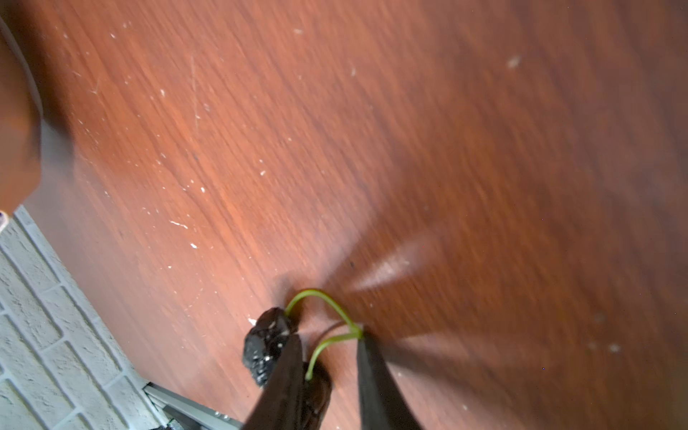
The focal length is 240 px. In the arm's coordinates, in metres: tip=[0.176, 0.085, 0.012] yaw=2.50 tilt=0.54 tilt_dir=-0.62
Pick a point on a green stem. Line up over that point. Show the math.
Green stem: at (352, 335)
Spot straight below the gripper: (339, 328)
Offset right in the image ≈ 0.007 m
Offset up in the image ≈ 0.002 m
Image right, in the arm's axes = (cos(yaw), sin(yaw)) = (cos(2.50), sin(2.50)) = (-0.801, 0.598)
Image up, in the arm's axes = (-sin(yaw), cos(yaw)) = (-0.598, -0.801)
Move = offset right * image right + offset up * image up = 0.007 * (-0.801, 0.598) + 0.002 * (-0.598, -0.801) = (-0.007, 0.003) m
Target = tip + move = (0.176, 0.085) + (-0.007, 0.003) = (0.169, 0.088) m
Length of the move = sqrt((-0.007)^2 + 0.003^2) = 0.008 m
Lined up already (within 0.02 m)? 0.008 < 0.02, so yes
